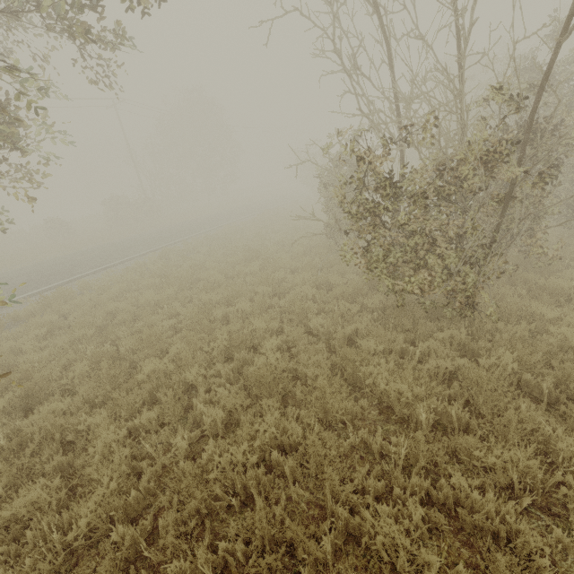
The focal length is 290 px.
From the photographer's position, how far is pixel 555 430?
3.65 metres

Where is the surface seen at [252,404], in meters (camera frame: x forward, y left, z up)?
(4.97, 0.60, -2.04)

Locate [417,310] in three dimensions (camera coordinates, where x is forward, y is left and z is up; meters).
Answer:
(6.30, -2.87, -0.52)

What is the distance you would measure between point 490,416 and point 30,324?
1109cm

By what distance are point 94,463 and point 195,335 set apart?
2879mm

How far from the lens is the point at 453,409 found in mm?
4012

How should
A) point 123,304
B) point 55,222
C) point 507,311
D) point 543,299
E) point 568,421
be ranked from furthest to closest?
point 55,222 > point 123,304 > point 543,299 > point 507,311 > point 568,421

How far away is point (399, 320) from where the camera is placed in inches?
246

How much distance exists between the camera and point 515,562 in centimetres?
250

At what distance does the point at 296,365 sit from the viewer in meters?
5.46

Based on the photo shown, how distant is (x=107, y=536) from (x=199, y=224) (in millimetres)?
22839

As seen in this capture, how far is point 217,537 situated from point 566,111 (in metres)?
10.6

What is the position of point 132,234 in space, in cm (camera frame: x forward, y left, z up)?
(2575, 1388, 471)

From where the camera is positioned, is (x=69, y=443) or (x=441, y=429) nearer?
(x=441, y=429)

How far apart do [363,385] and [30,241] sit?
33.6 m

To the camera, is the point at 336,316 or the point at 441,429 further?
the point at 336,316

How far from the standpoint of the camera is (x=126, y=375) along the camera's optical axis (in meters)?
6.11

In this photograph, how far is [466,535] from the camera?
294cm

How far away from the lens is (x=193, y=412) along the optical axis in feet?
15.9

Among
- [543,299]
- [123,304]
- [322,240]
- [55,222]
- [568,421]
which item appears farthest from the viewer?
[55,222]

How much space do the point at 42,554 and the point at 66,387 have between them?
3.31 meters

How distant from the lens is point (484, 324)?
5449 mm

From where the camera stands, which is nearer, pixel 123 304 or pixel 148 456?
pixel 148 456
